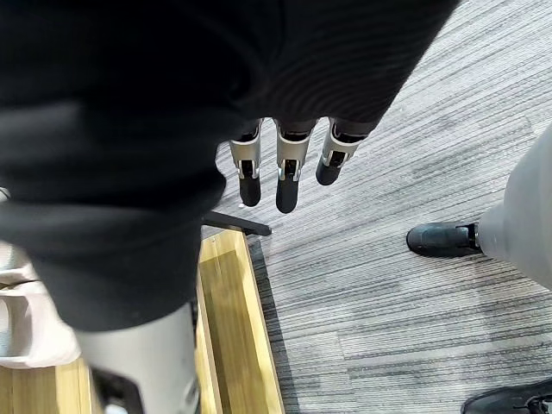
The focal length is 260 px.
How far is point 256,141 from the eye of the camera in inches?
4.91

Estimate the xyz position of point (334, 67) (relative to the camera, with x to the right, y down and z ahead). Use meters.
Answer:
(0.016, -0.035, 0.061)

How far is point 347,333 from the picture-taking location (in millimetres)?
580

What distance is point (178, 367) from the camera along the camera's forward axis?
2.73 inches

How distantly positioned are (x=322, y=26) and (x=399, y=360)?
0.63 metres

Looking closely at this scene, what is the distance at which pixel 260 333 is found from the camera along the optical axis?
0.58m

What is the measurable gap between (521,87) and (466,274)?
14.48 inches

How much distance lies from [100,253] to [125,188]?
0.01m

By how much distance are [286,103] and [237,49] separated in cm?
2.6

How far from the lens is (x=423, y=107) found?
0.56 m

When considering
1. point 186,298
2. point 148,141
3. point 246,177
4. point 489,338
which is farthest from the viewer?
point 489,338

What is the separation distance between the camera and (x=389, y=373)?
52.9 cm

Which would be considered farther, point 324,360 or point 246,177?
point 324,360

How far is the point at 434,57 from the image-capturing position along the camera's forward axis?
0.56 metres

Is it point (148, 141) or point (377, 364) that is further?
point (377, 364)

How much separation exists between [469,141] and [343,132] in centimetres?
54.9

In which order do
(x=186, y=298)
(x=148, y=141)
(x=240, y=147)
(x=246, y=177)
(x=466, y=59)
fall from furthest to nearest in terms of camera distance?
1. (x=466, y=59)
2. (x=246, y=177)
3. (x=240, y=147)
4. (x=186, y=298)
5. (x=148, y=141)

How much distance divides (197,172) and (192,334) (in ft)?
0.16

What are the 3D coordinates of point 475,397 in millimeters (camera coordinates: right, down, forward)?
(373, 320, 458)

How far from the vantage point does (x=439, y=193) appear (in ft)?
1.71

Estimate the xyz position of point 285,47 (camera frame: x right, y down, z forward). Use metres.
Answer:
(0.004, -0.035, 0.053)

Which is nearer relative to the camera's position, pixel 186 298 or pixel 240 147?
pixel 186 298

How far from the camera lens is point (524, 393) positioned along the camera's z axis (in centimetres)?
41.6
